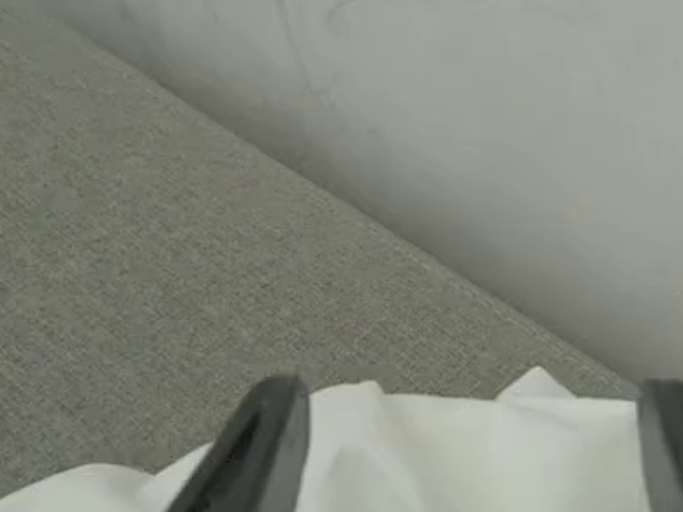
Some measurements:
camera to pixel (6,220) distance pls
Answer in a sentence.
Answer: Looking through the camera, pixel (6,220) is about 303 mm away.
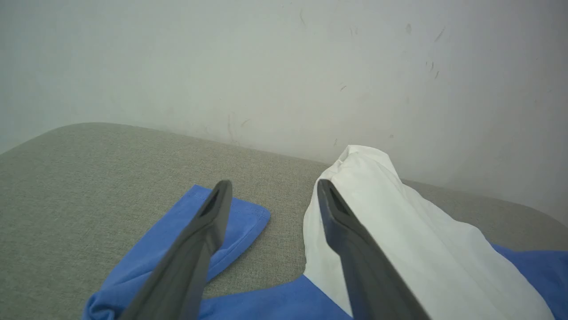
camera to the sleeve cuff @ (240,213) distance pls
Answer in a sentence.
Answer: Looking through the camera, the sleeve cuff @ (240,213) is about 246 mm away.
